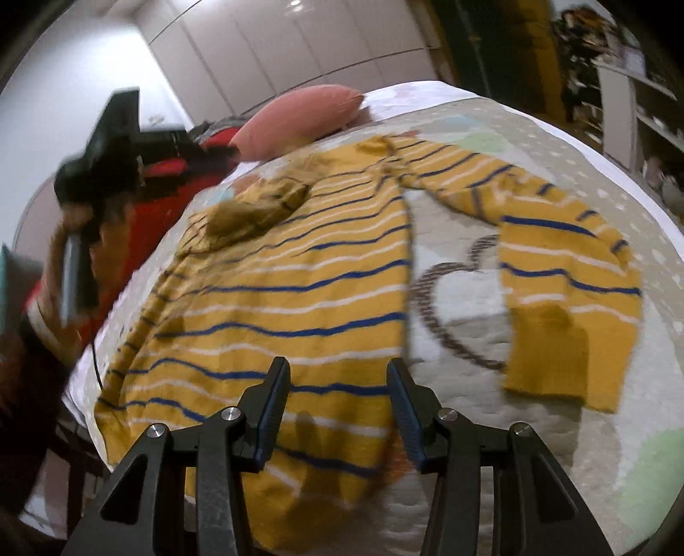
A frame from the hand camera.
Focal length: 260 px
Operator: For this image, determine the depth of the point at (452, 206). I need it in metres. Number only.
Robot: 0.201
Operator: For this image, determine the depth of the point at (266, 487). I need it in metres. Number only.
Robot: 0.116
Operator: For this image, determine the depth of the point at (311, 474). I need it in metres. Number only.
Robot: 0.111
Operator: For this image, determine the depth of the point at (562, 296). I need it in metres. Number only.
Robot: 0.108
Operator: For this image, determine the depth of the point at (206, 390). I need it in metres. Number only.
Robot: 0.165
